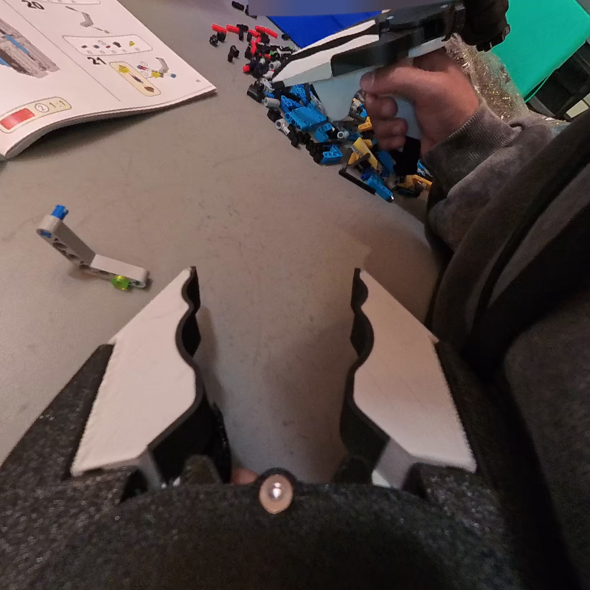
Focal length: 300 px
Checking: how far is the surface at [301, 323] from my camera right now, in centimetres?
It's roughly 20cm from the lens.
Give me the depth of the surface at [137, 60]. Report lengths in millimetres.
That's 235mm.
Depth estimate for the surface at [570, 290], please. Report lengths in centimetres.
Somewhere near 11cm.
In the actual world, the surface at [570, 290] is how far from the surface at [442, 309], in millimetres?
approx 148mm
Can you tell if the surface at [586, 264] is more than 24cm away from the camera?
Nope
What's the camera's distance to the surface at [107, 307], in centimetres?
Approximately 14cm.
